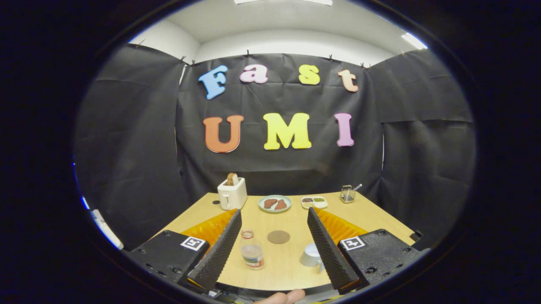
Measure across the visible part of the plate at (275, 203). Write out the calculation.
Physical size ≈ 19.4 cm
Opposite edges: (258, 204), (291, 204)
Apparent size = 291 − 258 = 33 px
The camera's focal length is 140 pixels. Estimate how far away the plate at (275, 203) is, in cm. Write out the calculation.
Depth = focal length × physical size / apparent size = 140 × 19.4 / 33 = 82.3 cm
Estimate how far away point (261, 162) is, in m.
0.976
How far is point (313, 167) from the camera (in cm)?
98.4
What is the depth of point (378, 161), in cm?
97.8
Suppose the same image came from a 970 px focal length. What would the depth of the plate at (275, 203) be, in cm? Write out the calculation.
Depth = focal length × physical size / apparent size = 970 × 19.4 / 33 = 570.2 cm
